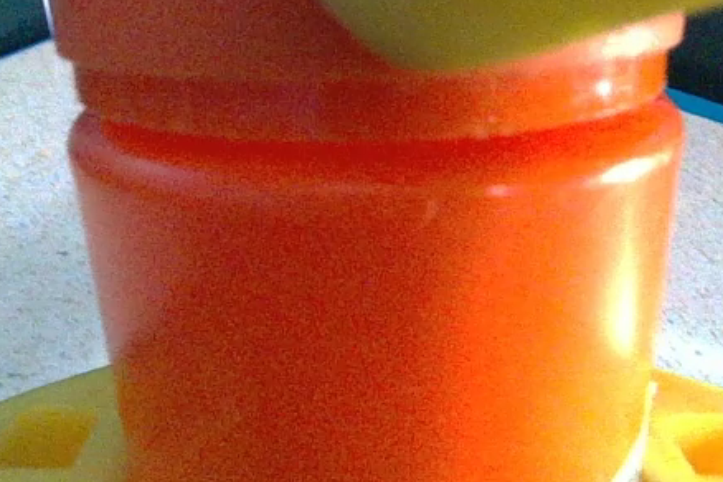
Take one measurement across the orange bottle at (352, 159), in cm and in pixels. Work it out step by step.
True span ≈ 4.8 cm
Opposite edges: (73, 159), (677, 159)
Span in pixels = 677 - 73 = 604 px
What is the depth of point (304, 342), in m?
0.046
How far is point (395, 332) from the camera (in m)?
0.045
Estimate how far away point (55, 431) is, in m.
0.068
